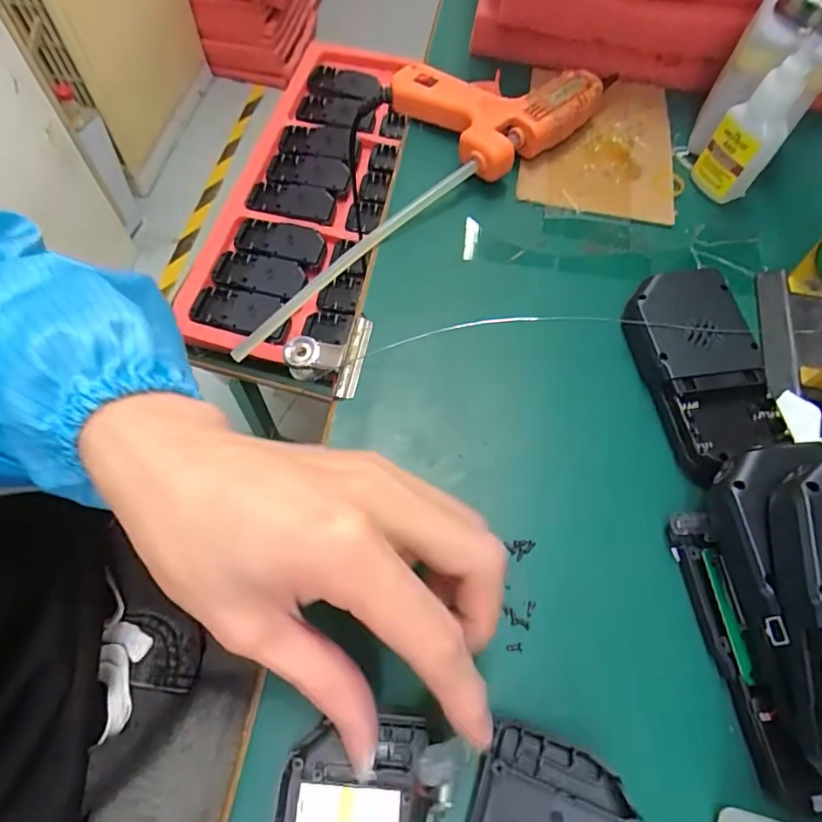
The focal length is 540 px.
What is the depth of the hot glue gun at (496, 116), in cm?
36.9
